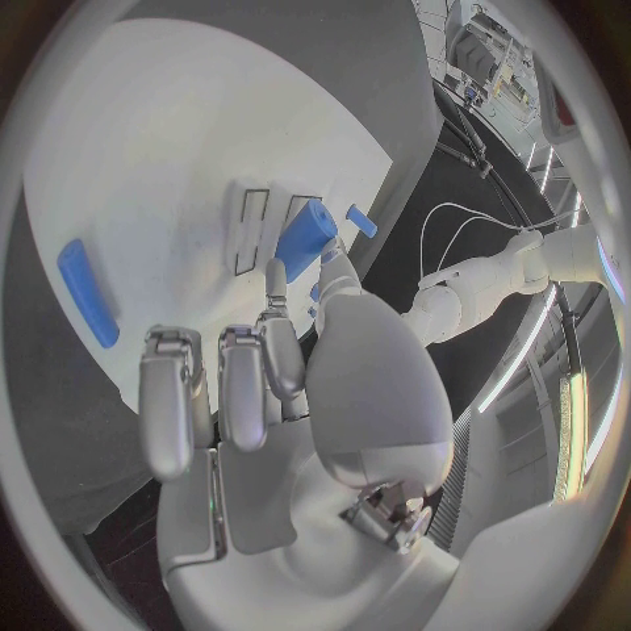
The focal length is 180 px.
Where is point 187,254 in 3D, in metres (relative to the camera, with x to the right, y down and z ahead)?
(-0.076, -0.030, 0.093)

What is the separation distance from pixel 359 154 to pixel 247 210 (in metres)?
0.15

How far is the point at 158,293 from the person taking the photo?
89 millimetres

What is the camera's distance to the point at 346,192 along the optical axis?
193mm

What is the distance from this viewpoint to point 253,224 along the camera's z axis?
0.358 ft

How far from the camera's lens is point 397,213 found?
537 mm

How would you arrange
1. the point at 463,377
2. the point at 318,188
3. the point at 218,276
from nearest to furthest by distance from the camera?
the point at 218,276 → the point at 318,188 → the point at 463,377

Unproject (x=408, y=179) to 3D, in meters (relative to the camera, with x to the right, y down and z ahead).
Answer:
(0.265, -0.289, 0.383)

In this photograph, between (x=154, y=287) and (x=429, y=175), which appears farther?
(x=429, y=175)

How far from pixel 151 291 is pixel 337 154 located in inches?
6.80

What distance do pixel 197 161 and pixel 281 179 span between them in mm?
64

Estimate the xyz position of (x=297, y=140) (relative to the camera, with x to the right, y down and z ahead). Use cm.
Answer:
(-0.8, -9.7, 10.2)

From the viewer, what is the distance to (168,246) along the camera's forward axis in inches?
3.14

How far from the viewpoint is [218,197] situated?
8.8cm

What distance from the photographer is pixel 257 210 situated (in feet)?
0.34

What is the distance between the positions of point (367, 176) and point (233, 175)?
0.638ft

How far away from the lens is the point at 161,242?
0.243 feet

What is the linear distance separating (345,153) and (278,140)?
8.6 cm

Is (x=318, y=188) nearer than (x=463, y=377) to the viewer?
Yes

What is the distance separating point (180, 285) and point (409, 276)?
74.4cm

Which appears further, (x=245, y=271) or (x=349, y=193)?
(x=349, y=193)

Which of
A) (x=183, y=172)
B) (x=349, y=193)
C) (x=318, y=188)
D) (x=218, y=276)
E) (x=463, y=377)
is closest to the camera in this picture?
(x=183, y=172)

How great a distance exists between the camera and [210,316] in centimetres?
14.6
